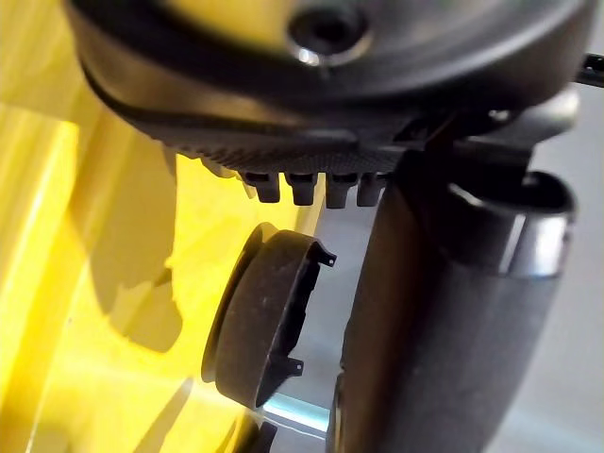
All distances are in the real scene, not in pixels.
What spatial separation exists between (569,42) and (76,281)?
134 mm

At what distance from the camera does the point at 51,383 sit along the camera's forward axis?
0.303 ft

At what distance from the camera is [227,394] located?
0.212 m

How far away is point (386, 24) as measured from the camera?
0.128 ft

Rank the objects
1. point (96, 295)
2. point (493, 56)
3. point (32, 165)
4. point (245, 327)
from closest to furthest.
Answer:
point (493, 56)
point (32, 165)
point (96, 295)
point (245, 327)

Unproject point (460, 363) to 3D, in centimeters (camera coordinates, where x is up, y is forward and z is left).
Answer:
(-2.1, 4.9, -2.5)

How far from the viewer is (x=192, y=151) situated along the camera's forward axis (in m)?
0.061

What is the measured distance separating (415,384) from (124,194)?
11.0 centimetres

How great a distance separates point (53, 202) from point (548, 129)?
11.9 cm

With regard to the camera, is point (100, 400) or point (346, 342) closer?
point (346, 342)

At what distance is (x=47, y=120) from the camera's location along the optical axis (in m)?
0.074

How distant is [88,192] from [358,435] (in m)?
0.104

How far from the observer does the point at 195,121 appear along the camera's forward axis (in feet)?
0.165

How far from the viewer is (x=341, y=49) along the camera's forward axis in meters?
0.042

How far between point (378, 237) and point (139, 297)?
4.42 inches

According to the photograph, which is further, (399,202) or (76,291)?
(76,291)

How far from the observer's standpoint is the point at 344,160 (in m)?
0.062

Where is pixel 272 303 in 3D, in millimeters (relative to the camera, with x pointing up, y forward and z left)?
(-46, 205, 30)

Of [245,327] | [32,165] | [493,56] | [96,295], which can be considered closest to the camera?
[493,56]

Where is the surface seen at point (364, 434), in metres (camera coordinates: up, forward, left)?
(-0.043, 0.063, -0.012)

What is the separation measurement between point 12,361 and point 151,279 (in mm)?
54

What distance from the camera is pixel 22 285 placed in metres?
0.076

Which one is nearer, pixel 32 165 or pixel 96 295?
pixel 32 165
